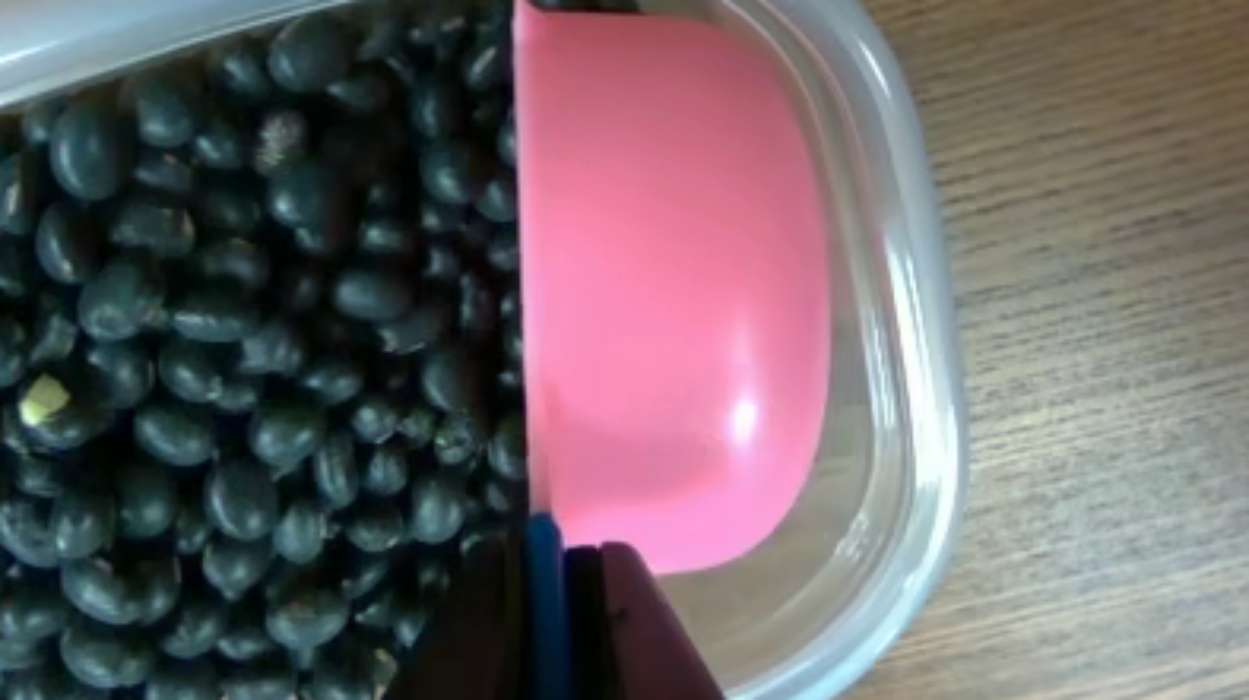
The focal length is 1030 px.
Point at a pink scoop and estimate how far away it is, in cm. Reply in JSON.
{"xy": [667, 296], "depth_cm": 11.4}
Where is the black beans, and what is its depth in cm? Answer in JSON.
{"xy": [96, 407], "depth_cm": 12.6}
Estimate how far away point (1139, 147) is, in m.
0.20
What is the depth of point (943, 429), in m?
0.13
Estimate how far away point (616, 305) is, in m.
0.11
